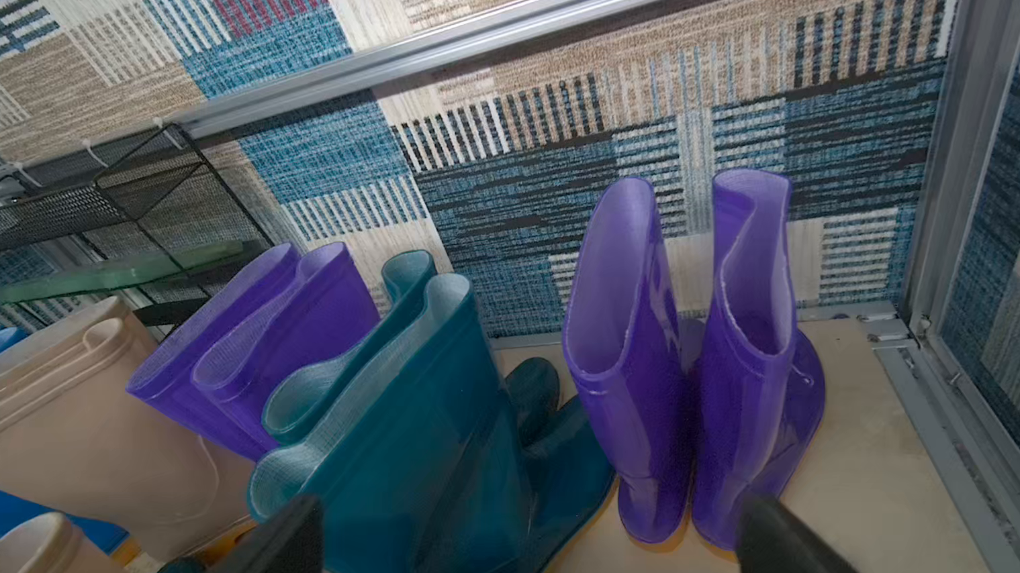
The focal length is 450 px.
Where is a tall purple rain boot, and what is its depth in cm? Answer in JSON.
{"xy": [621, 340], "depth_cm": 24.7}
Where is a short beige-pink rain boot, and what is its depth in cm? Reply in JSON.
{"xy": [62, 441], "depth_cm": 39.7}
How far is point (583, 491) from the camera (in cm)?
42.2
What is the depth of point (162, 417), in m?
0.44
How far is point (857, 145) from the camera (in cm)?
46.2
